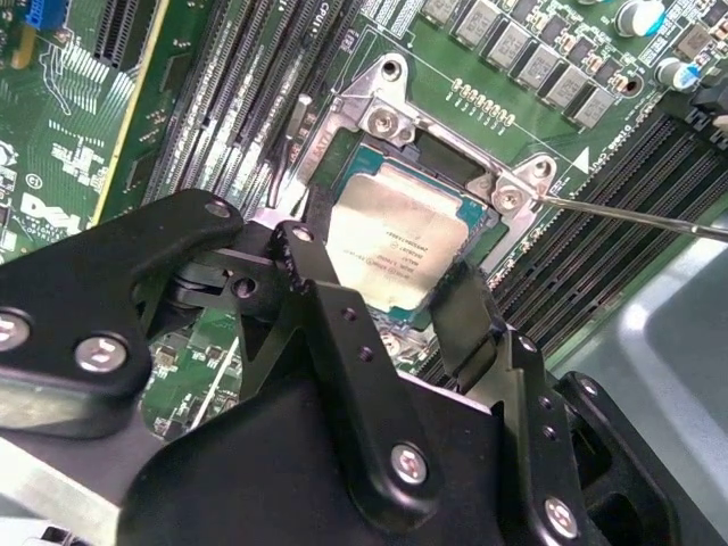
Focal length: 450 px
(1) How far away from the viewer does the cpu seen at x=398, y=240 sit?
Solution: 14.4 cm
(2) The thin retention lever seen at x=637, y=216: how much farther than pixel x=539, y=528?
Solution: 8.3 cm
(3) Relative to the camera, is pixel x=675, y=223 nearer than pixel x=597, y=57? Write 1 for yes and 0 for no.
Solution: 0
